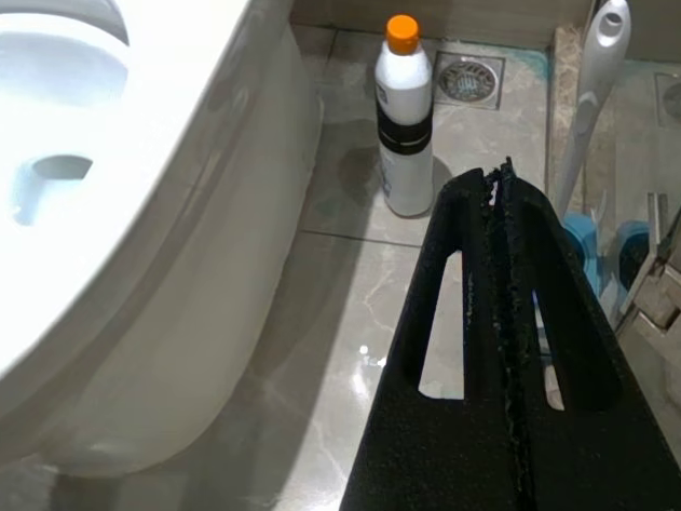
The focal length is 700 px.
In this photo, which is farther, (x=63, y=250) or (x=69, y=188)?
(x=69, y=188)

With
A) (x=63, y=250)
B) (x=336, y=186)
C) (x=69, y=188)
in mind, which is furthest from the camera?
(x=336, y=186)

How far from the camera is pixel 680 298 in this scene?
44.5cm

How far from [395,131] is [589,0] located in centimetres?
39.6

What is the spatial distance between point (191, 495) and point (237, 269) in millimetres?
238

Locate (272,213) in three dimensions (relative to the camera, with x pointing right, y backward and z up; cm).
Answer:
(-7.8, -83.3, 5.0)

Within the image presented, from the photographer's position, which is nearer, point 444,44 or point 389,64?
point 389,64

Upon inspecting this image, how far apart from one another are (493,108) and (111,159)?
654 mm

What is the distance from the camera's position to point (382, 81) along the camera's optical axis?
71.6 centimetres

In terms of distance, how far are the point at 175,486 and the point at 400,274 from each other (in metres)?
0.338

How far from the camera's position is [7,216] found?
0.670 meters

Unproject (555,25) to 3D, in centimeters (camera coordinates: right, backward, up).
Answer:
(31.0, -97.0, 33.3)

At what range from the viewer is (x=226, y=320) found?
760 mm

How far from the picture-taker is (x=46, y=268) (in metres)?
0.412

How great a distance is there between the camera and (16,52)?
2.085 feet

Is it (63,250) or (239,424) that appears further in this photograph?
(239,424)

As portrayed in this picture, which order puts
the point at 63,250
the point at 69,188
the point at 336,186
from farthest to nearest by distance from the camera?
the point at 336,186 > the point at 69,188 > the point at 63,250

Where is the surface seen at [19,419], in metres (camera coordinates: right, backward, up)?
(-0.187, -0.438, -0.096)

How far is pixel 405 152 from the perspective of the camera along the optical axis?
780mm

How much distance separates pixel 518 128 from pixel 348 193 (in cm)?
26.0

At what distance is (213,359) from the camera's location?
742 mm

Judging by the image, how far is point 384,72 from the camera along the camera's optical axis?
70.9cm

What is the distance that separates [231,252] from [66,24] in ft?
0.866
